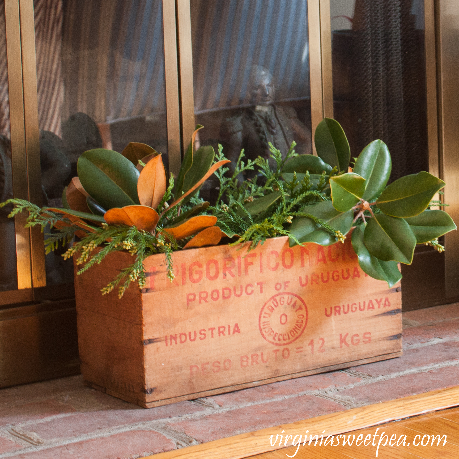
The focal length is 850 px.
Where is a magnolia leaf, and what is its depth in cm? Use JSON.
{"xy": [186, 164], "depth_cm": 143.8}
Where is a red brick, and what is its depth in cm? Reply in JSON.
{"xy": [108, 419], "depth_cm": 129.9}
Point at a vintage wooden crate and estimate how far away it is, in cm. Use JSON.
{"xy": [233, 320], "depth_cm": 136.7}
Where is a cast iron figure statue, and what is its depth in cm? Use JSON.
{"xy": [263, 123], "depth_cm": 167.9}
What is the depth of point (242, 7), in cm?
163.7
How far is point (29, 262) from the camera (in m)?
1.492
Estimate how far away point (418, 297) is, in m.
1.872
